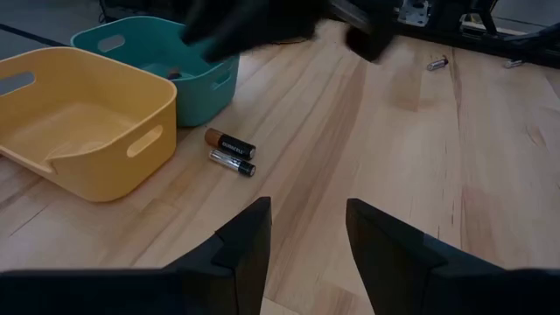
<question>which way to nudge the arm for the yellow tray near <79, 131>, left or right</question>
<answer>Left</answer>
